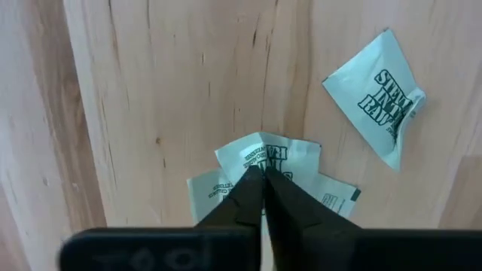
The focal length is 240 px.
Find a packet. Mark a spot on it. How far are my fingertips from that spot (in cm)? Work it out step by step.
Where the fingertips would meet: at (265, 180), depth ≈ 11.0 cm
Packet: at (377, 94), depth ≈ 11.4 cm
Ahead = object depth − fingertip depth = 11.4 − 11.0 = 0.4 cm
Right of the fingertips ≈ 5.3 cm
Down from the fingertips ≈ -3.9 cm
Straight-line distance = √(ahead² + right² + down²) = √(0.4² + 5.3² + (-3.9)²) = 6.6 cm
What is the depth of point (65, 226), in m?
0.13
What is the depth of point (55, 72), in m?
0.10
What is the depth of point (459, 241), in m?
0.04
